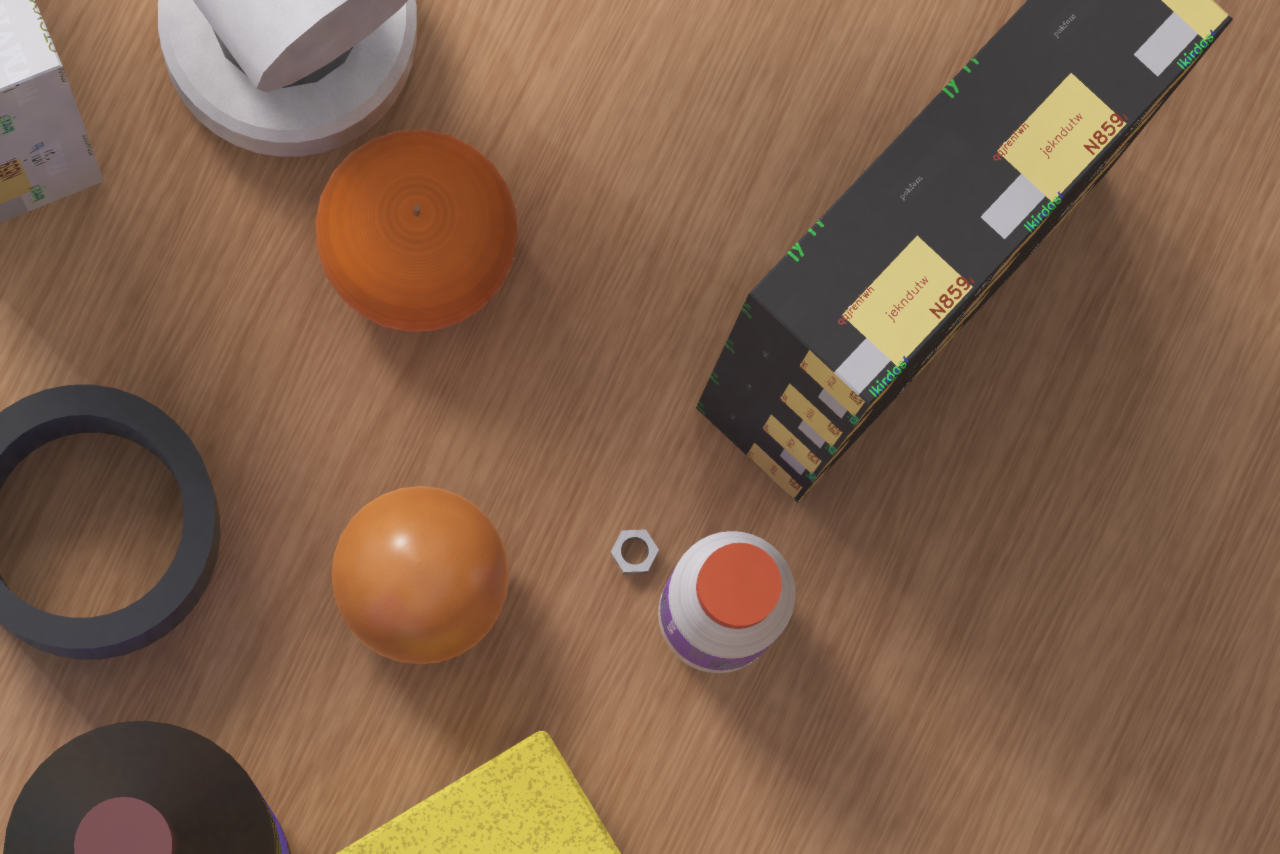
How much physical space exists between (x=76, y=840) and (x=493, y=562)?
31.2cm

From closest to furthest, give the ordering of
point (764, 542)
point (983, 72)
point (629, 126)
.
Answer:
point (983, 72), point (764, 542), point (629, 126)

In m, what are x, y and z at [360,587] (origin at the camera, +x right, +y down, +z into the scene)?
(-0.103, 0.059, 1.581)

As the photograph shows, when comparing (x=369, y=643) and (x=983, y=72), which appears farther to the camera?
(x=369, y=643)

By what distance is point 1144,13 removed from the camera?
1415 mm

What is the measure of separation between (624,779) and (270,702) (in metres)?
0.14

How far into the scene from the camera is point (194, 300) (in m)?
1.65

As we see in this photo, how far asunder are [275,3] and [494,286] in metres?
0.18

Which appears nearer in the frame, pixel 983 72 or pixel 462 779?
pixel 983 72

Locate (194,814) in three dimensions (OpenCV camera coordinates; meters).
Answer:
(-0.141, 0.123, 1.353)

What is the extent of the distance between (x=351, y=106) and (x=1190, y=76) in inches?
13.06

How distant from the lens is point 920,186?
4.601 ft

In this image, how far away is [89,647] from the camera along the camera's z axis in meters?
1.58

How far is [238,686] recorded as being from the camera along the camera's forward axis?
163.1 cm

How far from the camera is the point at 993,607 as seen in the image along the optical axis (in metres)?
1.65

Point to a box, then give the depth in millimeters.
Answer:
(943,223), 1401 millimeters

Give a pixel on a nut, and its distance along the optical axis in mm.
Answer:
(640, 537), 1638 mm

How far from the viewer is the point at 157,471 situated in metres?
1.64

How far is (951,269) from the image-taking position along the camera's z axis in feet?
4.59
